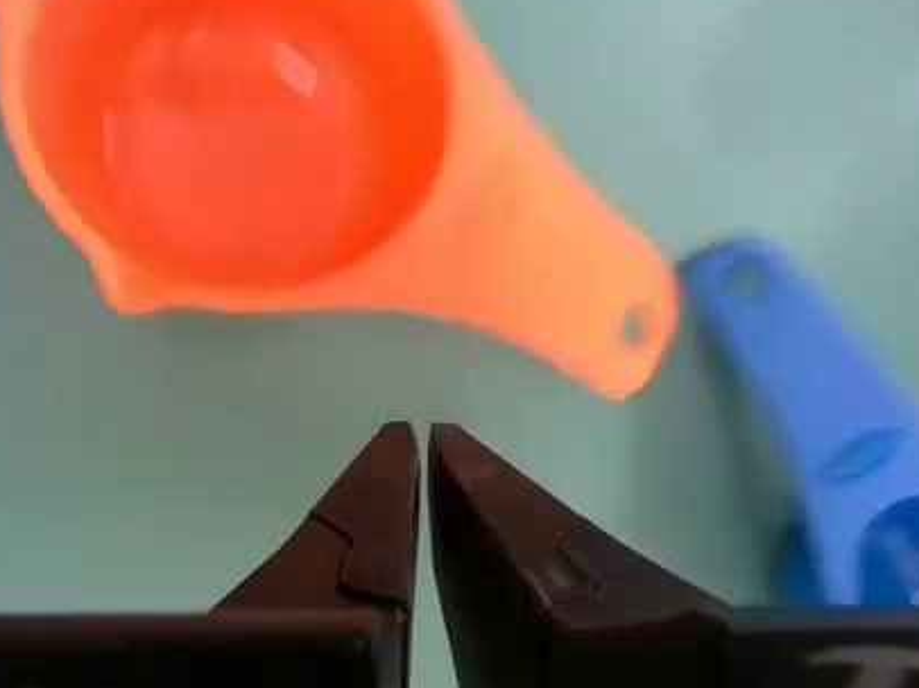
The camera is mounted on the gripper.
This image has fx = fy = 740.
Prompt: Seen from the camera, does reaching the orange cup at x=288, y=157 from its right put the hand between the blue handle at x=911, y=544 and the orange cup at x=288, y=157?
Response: yes

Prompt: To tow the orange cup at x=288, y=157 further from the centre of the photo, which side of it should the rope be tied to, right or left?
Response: left

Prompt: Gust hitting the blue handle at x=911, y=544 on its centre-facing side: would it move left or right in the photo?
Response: right

